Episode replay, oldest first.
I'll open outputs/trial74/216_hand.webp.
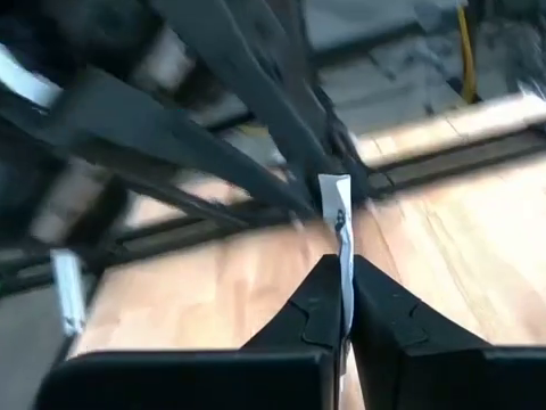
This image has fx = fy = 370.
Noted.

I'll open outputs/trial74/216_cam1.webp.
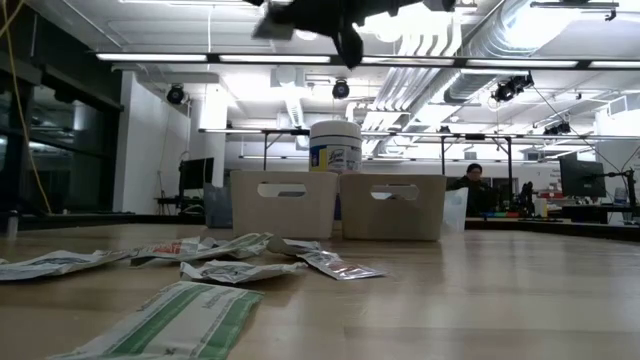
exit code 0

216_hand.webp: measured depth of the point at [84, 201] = 15.4 cm
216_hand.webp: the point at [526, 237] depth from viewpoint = 39.6 cm
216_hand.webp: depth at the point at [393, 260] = 43.5 cm
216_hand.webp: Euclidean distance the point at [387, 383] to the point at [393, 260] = 39.3 cm
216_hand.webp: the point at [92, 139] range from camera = 12.3 cm
